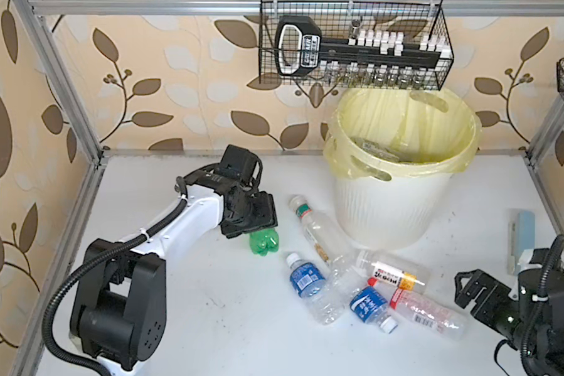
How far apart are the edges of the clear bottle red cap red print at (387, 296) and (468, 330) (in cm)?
15.9
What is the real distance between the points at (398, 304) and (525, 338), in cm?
34.2
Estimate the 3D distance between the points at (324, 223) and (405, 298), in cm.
25.3
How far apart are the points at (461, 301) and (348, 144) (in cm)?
32.8
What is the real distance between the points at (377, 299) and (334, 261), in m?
0.12
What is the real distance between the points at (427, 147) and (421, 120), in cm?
6.6
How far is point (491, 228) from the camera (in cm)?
106.3
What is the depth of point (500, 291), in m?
0.69
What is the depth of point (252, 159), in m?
0.79
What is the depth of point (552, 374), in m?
0.54
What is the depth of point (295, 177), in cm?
120.3
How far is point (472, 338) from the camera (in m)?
0.89
